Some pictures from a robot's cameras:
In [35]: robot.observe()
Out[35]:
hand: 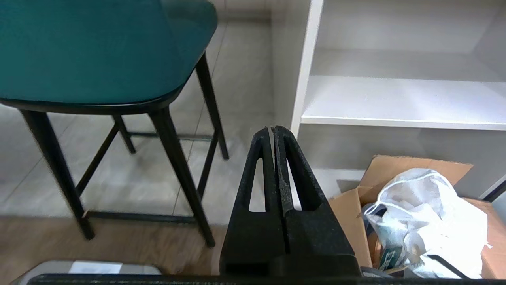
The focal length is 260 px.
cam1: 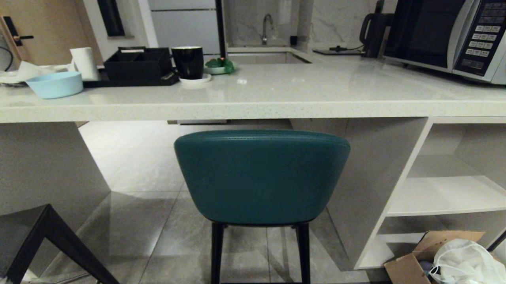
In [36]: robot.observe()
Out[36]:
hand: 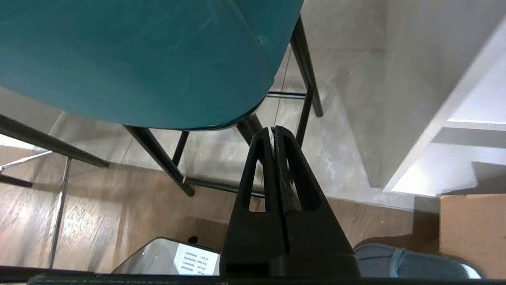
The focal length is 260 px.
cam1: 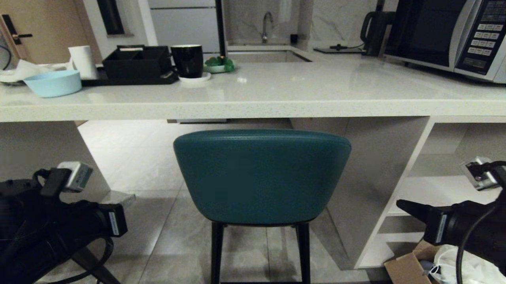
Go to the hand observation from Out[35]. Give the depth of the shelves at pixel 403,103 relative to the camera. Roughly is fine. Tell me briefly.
The depth is 57 centimeters.
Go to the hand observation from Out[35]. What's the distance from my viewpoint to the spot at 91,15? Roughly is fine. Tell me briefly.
30 centimeters or so.
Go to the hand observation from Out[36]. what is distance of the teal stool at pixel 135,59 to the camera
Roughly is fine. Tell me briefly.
Close to 19 centimeters.
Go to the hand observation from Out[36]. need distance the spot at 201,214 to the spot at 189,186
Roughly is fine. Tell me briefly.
Estimated: 10 centimeters.
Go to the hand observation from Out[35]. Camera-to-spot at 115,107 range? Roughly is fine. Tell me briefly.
It's about 42 centimeters away.
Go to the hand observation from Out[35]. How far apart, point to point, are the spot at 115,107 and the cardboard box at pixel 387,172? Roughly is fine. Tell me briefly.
My estimate is 61 centimeters.
